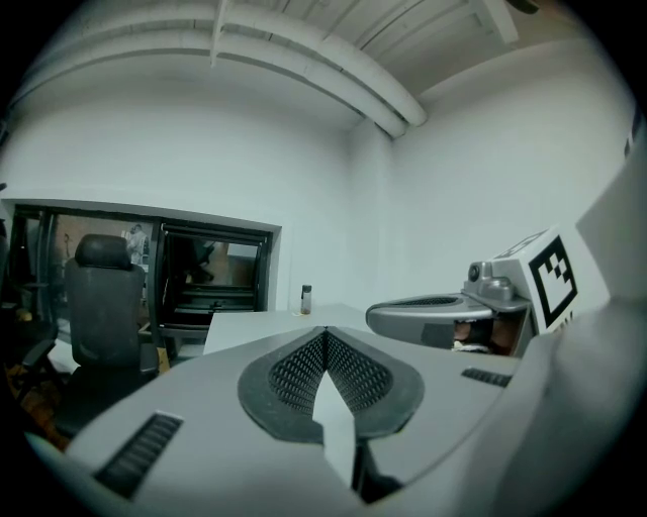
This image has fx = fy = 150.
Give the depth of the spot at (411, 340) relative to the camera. approx. 9.9 centimetres
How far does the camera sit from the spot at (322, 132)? approx. 130.3 centimetres
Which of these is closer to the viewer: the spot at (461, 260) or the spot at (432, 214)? the spot at (461, 260)
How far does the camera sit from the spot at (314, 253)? approx. 121.3 centimetres
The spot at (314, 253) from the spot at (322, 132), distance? approx. 123.8 centimetres
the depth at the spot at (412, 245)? approx. 107.5 centimetres
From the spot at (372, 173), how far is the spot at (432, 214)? approx. 58.6 centimetres
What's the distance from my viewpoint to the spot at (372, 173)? approx. 116.5 centimetres
